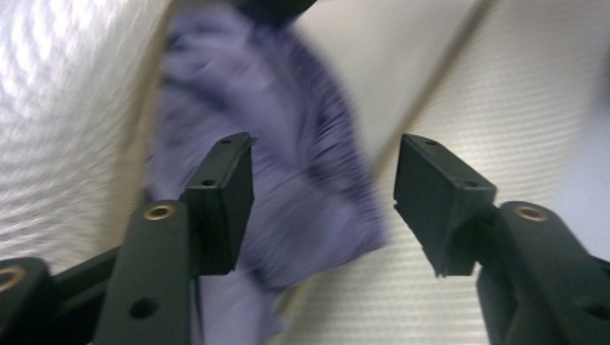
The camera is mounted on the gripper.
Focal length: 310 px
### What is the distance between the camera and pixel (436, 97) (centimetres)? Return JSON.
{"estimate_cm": 19.1}

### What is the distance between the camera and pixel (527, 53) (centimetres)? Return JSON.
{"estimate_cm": 20.2}

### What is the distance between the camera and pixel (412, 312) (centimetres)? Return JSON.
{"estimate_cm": 13.3}

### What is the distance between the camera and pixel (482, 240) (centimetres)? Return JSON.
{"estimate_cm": 7.1}

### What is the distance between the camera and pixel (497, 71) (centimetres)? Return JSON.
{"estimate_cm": 19.7}

